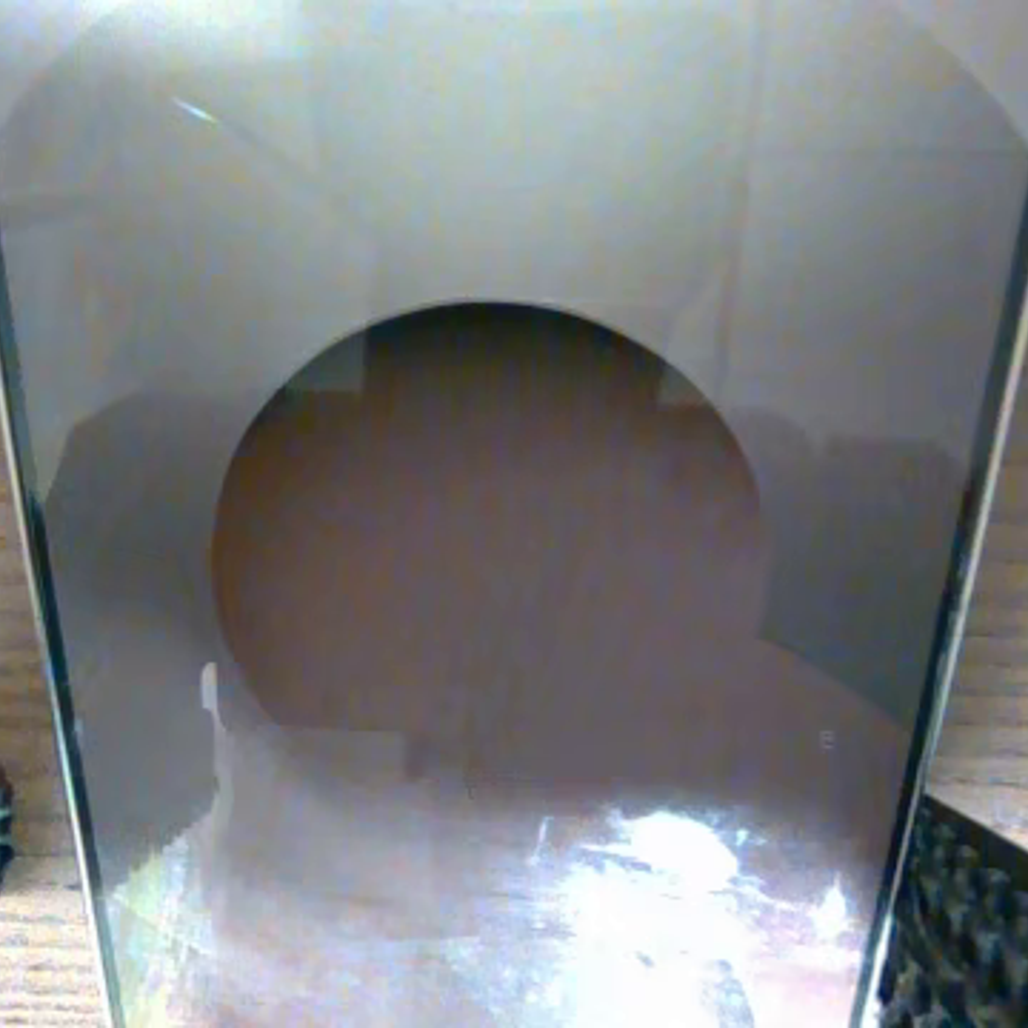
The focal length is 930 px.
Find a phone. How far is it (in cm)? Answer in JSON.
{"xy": [506, 295], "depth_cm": 7.1}
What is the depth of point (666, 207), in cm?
6.9
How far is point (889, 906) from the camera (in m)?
0.090
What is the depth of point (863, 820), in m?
0.088
